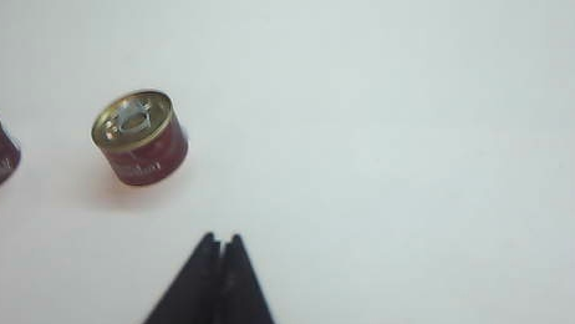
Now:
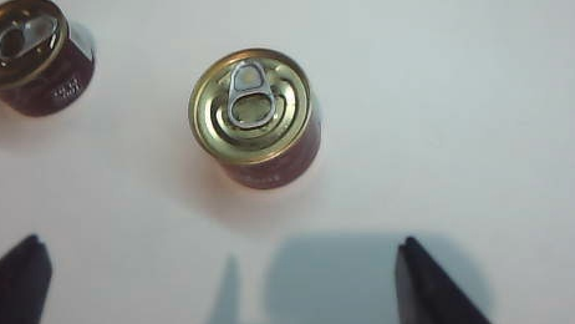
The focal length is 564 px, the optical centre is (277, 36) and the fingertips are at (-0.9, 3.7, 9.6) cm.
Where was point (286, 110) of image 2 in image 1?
[156, 118]
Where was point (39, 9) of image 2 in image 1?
out of view
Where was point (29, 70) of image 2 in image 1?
out of view
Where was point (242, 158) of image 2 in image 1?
[129, 146]
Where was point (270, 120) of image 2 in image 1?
[146, 125]
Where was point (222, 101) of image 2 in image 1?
[115, 123]
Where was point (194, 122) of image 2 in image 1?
[97, 137]
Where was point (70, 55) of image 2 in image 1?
[3, 140]
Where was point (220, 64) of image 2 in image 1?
[112, 106]
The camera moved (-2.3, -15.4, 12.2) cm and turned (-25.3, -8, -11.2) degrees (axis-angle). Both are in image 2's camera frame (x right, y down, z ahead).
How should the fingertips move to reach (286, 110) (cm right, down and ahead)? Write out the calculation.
Same point in image 1: (156, 118)
Lens distortion: small
Corrected for the turn = (156, 118) rotated by (25.3, 8, 11.2) degrees = (245, -153)
Parallax in y = -153 - 110 = -263 px
Pixels from centre = -153 - 36 = -189 px
Depth = (focal length * move down - pixels from centre * move ahead) / parallax = (564 * (-15.4) - (-189) * 12.2) / (-263) = (-8685.6 - (-2305.8)) / (-263) = -6379.8 / (-263) = 24.3 cm
Right of the camera = (x - centre x) * depth / focal length = (286 - 277) * 24.3 / 564 = 0.4 cm
Down from the camera = (y - centre y) * depth / focal length = (110 - 36) * 24.3 / 564 = 3.2 cm
Offset = (right, down, depth) - fingertips = (0.4, 3.2, 24.3) - (-0.9, 3.7, 9.6) = (1.3, -0.5, 14.7) cm
Would closing now pinch that exact spot? no
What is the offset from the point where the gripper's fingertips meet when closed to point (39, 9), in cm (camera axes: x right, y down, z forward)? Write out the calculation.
Same point in image 1: out of view, so can't triangulate
Depth: about 29.8 cm
Right of the camera = (x - centre x) * depth / focal length = (39 - 277) * 29.8 / 564 = -12.6 cm
Down from the camera = (y - centre y) * depth / focal length = (9 - 36) * 29.8 / 564 = -1.4 cm
Offset = (right, down, depth) - fingertips = (-12.6, -1.4, 29.8) - (-0.9, 3.7, 9.6) = (-11.7, -5.1, 20.2) cm
Would closing now pinch that exact spot? no
